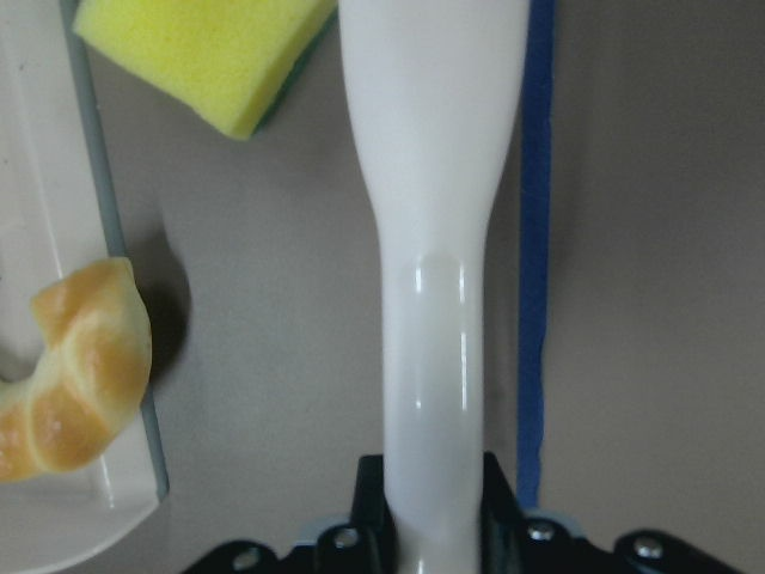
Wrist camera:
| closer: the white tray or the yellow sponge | The yellow sponge. |
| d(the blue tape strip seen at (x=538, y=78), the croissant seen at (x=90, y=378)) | 17.0cm. |
